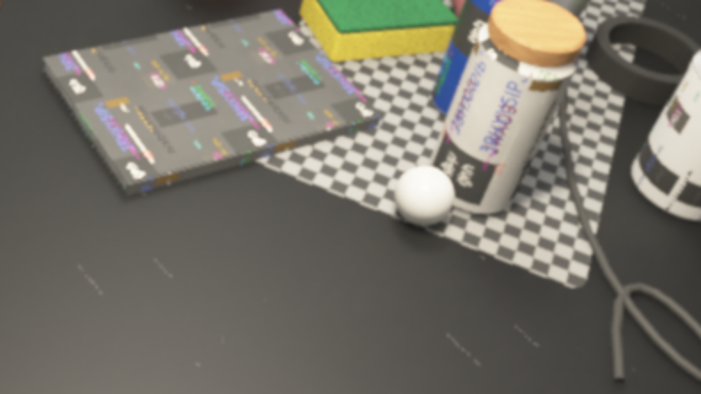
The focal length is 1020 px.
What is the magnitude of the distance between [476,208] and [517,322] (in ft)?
0.305

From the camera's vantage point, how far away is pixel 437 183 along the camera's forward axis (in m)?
0.694

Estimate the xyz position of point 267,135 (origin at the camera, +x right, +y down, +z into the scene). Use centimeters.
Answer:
(-6.0, -4.4, 73.2)

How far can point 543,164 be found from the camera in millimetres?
801

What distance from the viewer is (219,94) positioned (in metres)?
0.753

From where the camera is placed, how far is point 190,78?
0.759m

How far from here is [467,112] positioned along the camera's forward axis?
691mm

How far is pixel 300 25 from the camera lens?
0.865 metres

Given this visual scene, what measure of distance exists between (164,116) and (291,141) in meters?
0.094

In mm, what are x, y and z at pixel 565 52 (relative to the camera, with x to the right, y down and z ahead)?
(130, -89, 648)

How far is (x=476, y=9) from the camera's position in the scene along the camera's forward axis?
75.3 cm

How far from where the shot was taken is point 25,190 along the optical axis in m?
0.652
